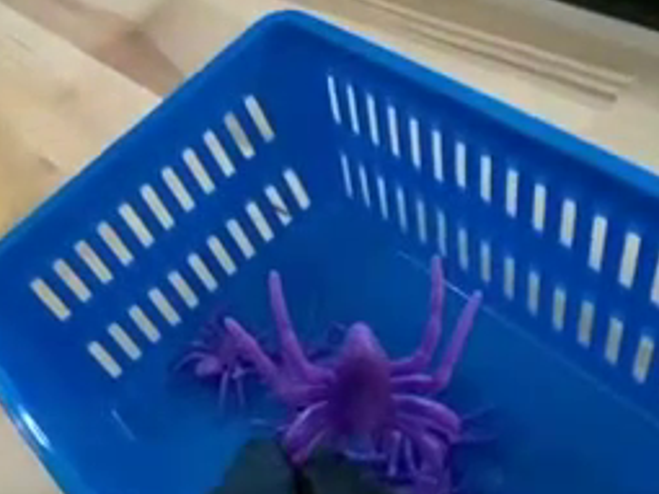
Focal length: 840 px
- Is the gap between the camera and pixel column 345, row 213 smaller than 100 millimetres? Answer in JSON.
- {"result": false}
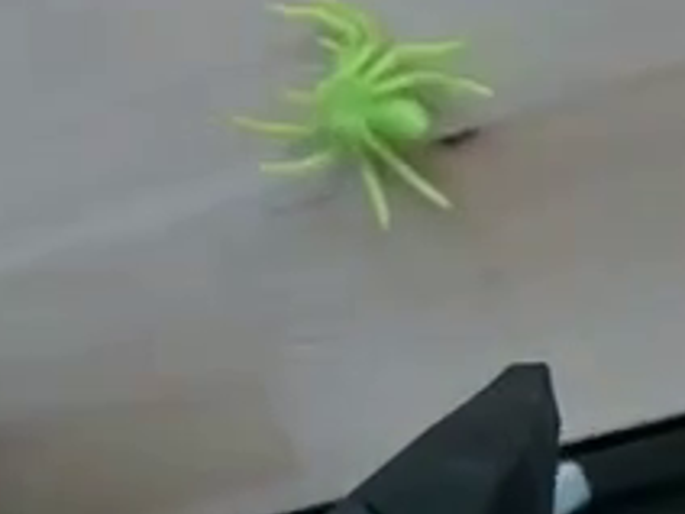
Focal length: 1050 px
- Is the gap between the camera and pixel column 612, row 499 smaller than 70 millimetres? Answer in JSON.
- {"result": false}
